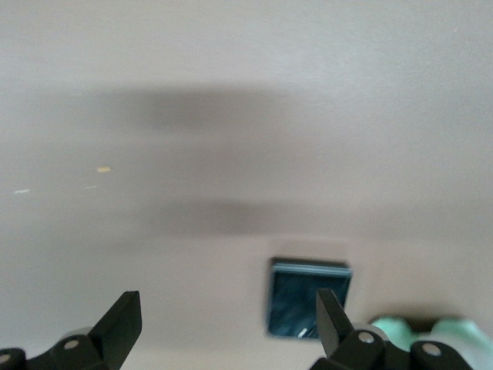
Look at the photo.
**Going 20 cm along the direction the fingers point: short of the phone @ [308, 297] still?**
nope

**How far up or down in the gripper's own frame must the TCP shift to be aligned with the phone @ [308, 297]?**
down by 5.9 cm

